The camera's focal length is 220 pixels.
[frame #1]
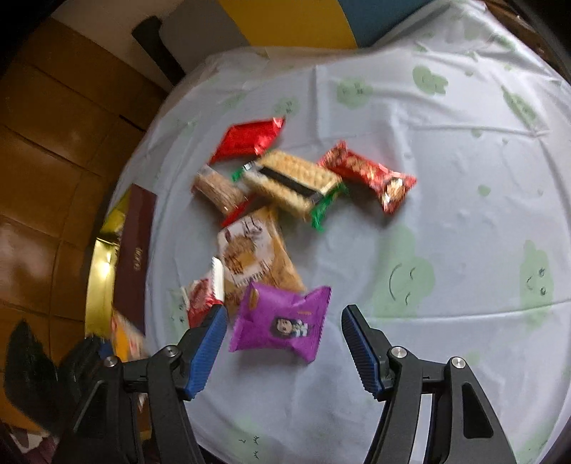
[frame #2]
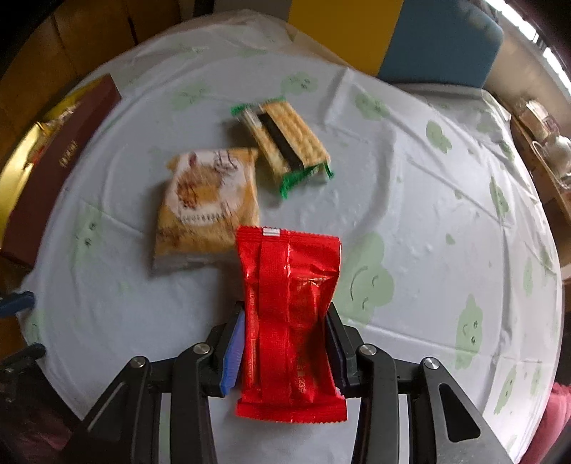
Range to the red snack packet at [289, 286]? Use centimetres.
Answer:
11.1cm.
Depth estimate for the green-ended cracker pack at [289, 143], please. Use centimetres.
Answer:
15.3cm.
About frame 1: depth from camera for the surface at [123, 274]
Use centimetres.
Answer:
24.2cm.
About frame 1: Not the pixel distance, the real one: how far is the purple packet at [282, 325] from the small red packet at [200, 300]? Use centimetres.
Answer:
8.1cm.
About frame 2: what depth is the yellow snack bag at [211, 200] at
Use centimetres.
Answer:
12.8cm.
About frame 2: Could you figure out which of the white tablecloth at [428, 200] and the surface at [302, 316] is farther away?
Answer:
The white tablecloth at [428, 200].
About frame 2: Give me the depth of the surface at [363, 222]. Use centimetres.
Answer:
15.4cm.
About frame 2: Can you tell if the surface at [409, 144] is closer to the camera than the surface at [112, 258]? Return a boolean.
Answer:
False
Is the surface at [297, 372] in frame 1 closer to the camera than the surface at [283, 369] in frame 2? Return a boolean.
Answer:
False
